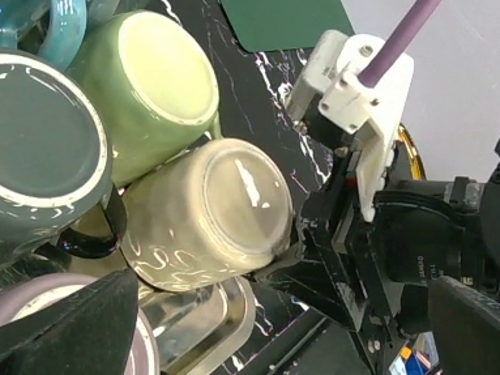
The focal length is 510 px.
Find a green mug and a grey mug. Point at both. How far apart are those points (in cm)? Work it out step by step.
Green mug: at (153, 84), depth ≈ 28.0 cm
Grey mug: at (3, 143), depth ≈ 20.6 cm
Offset across the image ≈ 6.0 cm
Depth offset = 28.0 - 20.6 = 7.4 cm
Straight-line distance = √(offset across the image² + depth offset²) = √(6.0² + 7.4²) = 9.5 cm
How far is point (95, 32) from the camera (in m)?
0.29
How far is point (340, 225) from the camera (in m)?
0.24
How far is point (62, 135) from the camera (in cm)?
22.8
